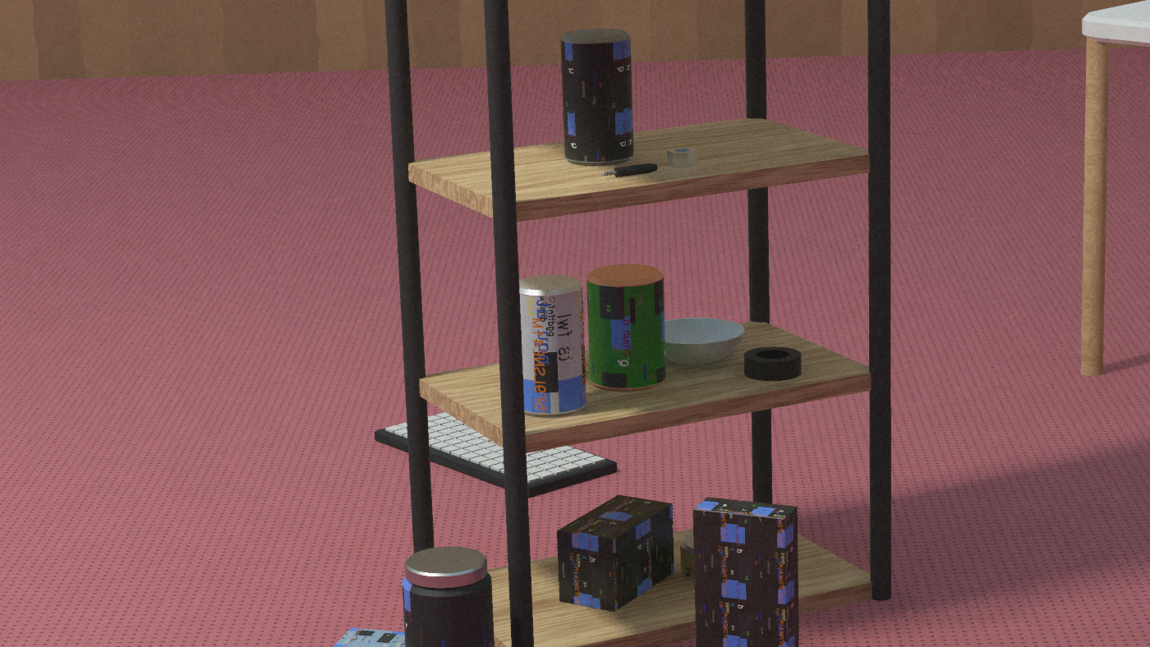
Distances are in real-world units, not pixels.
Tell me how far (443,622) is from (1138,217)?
2148 mm

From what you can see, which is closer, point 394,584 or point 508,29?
point 508,29

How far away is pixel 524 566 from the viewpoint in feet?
7.787

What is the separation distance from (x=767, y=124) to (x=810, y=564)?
448 millimetres

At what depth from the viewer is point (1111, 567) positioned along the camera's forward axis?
2633 millimetres

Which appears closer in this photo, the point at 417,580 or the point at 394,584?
the point at 417,580

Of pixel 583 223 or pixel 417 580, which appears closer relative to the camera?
pixel 417 580

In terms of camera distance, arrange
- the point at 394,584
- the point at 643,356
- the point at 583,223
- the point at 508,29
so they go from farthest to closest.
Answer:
the point at 583,223
the point at 394,584
the point at 643,356
the point at 508,29

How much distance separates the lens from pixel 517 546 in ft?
7.766

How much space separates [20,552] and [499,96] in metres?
0.871

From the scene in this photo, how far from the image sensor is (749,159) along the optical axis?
2.450 meters

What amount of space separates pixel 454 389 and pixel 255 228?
184.2cm

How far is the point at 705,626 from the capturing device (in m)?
2.381

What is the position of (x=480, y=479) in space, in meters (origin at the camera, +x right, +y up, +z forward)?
(-0.108, -0.180, 2.974)

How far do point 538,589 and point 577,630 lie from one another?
119 mm

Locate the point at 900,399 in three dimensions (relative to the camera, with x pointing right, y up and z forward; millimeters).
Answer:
(406, -95, 3225)

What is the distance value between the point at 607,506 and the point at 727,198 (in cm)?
185.8

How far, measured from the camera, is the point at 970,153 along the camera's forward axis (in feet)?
15.385

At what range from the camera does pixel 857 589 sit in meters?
2.561

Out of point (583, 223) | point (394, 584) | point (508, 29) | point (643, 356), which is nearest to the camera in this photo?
point (508, 29)

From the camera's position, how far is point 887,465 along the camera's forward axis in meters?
2.531

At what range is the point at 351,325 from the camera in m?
3.662

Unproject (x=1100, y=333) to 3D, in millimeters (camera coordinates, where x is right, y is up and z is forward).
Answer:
(667, -13, 3282)
